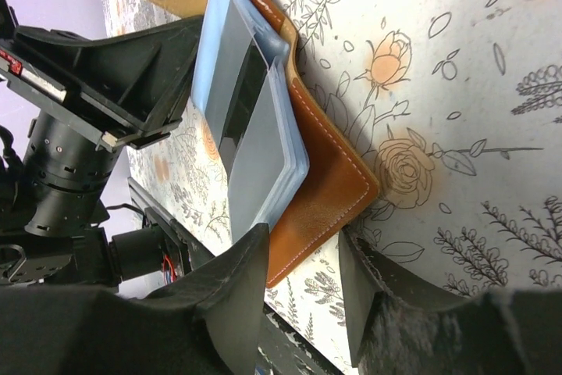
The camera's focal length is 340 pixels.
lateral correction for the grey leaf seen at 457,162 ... right 5 centimetres
